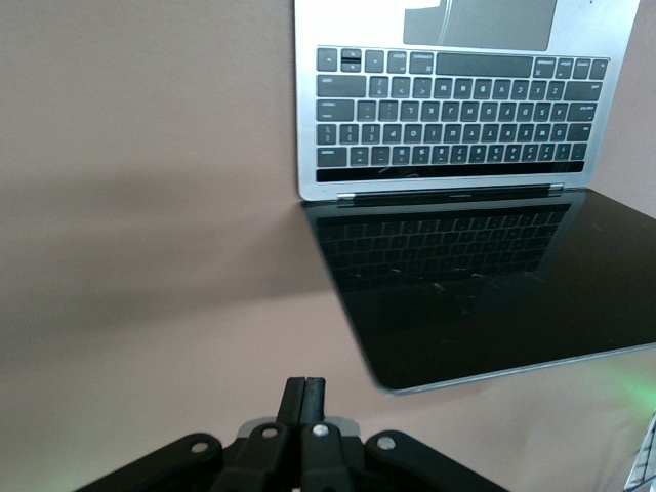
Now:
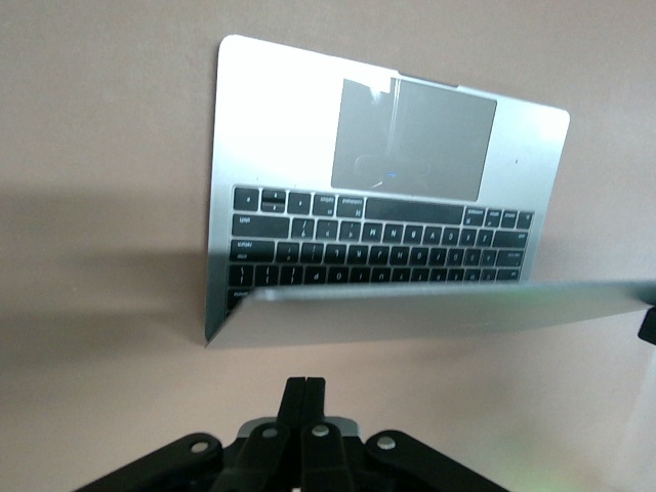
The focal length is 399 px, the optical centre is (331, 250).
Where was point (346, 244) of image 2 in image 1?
[419, 101]
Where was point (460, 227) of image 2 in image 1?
[530, 79]
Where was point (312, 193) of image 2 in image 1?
[385, 50]
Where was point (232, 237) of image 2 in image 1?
[317, 97]
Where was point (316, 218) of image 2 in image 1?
[390, 76]
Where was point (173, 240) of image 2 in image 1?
[267, 104]
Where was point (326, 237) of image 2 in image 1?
[400, 94]
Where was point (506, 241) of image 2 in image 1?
[578, 93]
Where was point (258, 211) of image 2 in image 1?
[338, 71]
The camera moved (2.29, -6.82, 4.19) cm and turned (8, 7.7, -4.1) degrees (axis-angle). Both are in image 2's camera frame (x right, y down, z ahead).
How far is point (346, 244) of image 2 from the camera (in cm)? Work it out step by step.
In image 1: (419, 101)
Lens distortion: small
With the camera's turn undone = (419, 101) rotated by (-8, -7.7, 4.1) degrees = (370, 168)
Shift in y = 168 - 244 = -76 px
Pixels from centre = 168 - 250 = -82 px
Depth = (focal length · move down - pixels from centre · move ahead) / shift = (399 · (-6.82) - (-82) · 4.19) / (-76) = (-2721.18 - (-343.58)) / (-76) = -2377.6 / (-76) = 31.3 cm
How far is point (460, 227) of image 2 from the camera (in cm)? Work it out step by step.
In image 1: (530, 79)
Lens distortion: small
With the camera's turn undone = (530, 79) rotated by (-8, -7.7, 4.1) degrees = (468, 160)
Shift in y = 160 - 227 = -67 px
Pixels from centre = 160 - 250 = -90 px
Depth = (focal length · move down - pixels from centre · move ahead) / shift = (399 · (-6.82) - (-90) · 4.19) / (-67) = (-2721.18 - (-377.1)) / (-67) = -2344.08 / (-67) = 35.0 cm
